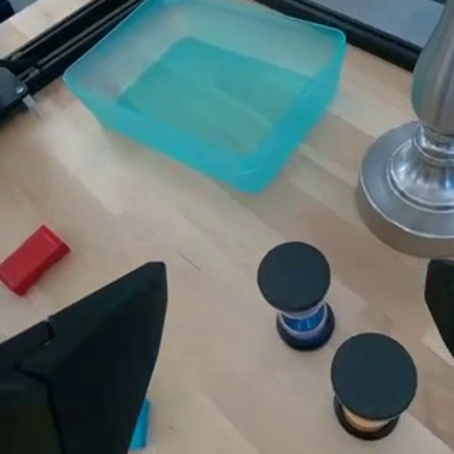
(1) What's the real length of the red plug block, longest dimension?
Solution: 6 centimeters.
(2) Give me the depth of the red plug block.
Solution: 43 centimeters.
